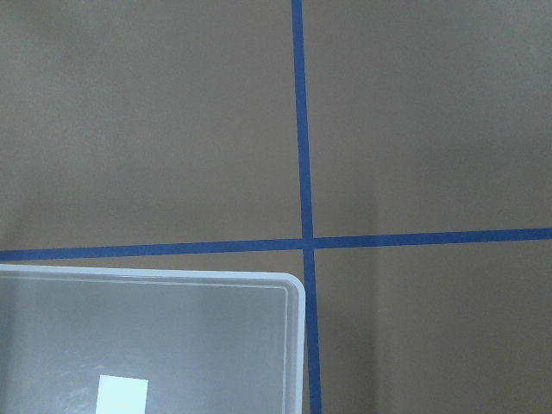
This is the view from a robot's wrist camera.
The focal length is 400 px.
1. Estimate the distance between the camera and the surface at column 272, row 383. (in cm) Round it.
35 centimetres
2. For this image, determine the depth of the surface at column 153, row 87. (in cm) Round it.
39 centimetres
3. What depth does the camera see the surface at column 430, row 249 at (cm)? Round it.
35 centimetres
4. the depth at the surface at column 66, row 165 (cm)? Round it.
39 centimetres
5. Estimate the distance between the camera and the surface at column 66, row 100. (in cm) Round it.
39 centimetres
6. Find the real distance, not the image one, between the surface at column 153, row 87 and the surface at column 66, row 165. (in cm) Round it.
11 centimetres
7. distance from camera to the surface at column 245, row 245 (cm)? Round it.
37 centimetres
